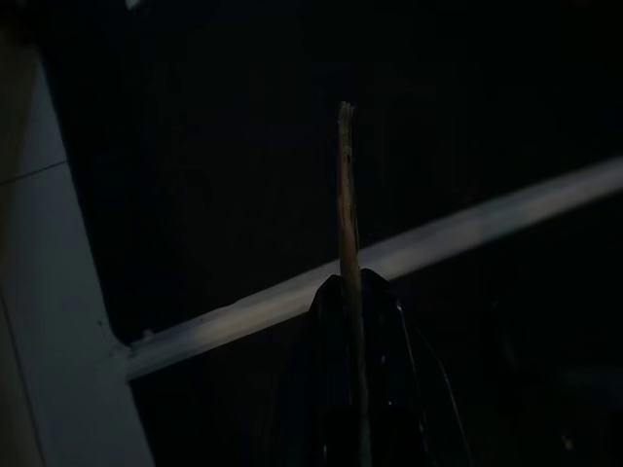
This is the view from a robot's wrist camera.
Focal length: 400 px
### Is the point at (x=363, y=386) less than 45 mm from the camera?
No

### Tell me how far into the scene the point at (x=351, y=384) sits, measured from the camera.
Around 72 mm

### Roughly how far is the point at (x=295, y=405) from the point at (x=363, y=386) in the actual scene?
Around 13 mm

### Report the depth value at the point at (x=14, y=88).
Around 735 mm

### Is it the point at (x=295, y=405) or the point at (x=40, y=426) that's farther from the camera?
The point at (x=40, y=426)

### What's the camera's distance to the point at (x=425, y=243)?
Around 694 mm

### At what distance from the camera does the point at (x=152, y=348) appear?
Around 674 mm

